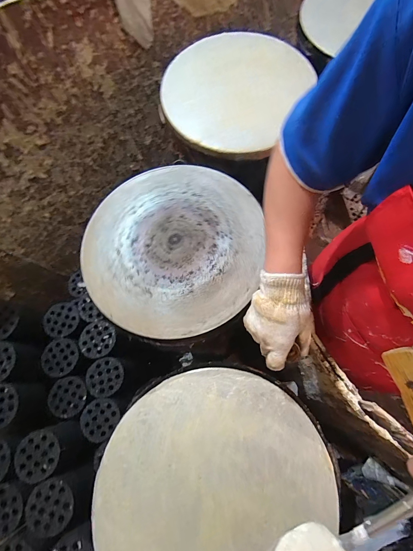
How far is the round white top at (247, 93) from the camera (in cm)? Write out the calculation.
Edges: (160, 82), (316, 82)
Physical size ≈ 38.2 cm
Size in the image = 316 - 160 = 156 px
Focal length ≈ 260 px
Depth = focal length × physical size / size in the image = 260 × 38.2 / 156 = 63.7 cm
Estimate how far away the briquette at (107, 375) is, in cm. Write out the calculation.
Edges: (106, 356), (106, 398)
Physical size ≈ 11.6 cm
Size in the image = 398 - 356 = 42 px
Depth = focal length × physical size / size in the image = 260 × 11.6 / 42 = 71.8 cm
